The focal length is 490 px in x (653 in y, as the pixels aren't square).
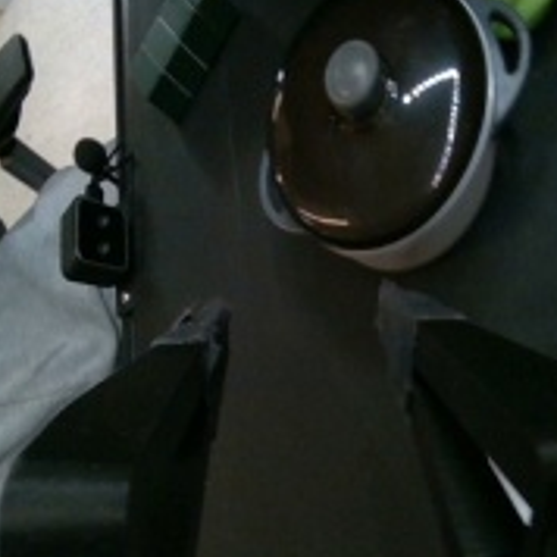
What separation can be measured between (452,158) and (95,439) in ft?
0.620

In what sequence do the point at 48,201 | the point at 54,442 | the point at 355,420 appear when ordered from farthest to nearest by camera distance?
the point at 48,201, the point at 355,420, the point at 54,442

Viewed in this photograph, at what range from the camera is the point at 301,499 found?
0.992 ft

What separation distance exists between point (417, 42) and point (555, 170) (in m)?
0.092

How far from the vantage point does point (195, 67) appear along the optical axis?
40.7 cm

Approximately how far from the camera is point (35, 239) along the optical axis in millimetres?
615

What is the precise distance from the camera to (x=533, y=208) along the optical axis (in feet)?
0.841

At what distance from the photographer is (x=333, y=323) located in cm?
31.2

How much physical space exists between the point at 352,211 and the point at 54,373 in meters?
0.516

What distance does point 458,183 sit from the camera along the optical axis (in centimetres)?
22.4

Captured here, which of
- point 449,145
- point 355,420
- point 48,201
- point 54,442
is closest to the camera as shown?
point 54,442

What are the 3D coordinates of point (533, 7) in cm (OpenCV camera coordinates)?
(13.5, -10.7, 25.3)

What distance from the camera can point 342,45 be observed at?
253mm

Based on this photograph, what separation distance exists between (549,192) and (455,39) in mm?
82

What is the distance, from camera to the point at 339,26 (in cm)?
25.6

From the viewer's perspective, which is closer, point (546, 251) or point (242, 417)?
point (546, 251)

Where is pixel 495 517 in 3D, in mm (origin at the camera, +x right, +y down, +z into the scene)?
(47, 39, 106)

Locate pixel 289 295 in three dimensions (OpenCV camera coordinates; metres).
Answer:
(0.007, 0.008, 0.332)

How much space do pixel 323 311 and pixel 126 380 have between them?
22.6 cm

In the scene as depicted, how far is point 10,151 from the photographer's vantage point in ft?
2.055

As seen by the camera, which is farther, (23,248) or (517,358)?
(23,248)

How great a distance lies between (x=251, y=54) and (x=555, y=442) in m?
0.359

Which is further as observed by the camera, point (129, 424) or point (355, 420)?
point (355, 420)
